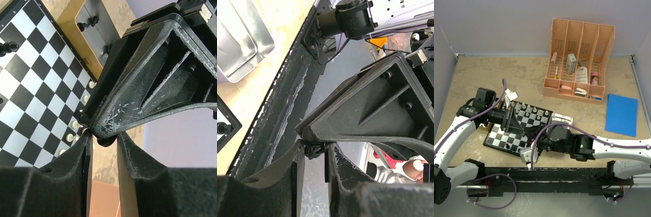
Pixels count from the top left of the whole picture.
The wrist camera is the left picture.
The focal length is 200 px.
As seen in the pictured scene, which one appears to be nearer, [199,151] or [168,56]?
[168,56]

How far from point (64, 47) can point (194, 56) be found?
0.966 ft

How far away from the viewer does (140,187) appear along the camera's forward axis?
0.045 metres

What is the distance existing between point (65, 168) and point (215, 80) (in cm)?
12.5

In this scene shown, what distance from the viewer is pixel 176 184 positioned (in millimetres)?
32

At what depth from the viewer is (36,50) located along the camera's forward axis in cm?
32.1

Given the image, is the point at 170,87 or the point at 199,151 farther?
the point at 199,151

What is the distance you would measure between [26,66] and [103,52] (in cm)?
25.1

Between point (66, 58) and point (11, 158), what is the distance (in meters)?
0.207

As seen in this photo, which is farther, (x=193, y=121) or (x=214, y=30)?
(x=193, y=121)

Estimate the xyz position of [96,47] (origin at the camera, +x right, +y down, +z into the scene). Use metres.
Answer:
(-0.029, -0.151, 0.491)

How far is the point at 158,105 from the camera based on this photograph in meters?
0.141

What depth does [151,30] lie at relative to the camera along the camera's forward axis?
12.9cm

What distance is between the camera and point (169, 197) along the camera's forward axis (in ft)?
0.101

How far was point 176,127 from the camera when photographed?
2.419 ft

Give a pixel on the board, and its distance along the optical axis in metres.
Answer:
(24, 92), 0.304 metres

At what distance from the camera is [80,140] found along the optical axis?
0.375 ft

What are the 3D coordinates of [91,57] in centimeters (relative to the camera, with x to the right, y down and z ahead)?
(-3.5, -10.6, 40.9)
